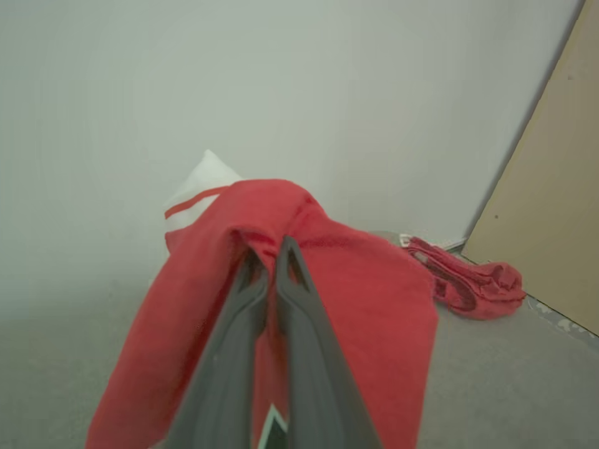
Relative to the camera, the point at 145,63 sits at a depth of 33 cm.
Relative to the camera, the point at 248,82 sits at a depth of 42 cm.
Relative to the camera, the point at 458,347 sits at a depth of 37 cm.
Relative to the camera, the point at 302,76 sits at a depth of 47 cm.
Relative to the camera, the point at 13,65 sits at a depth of 25 cm.
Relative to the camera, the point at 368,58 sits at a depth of 54 cm.
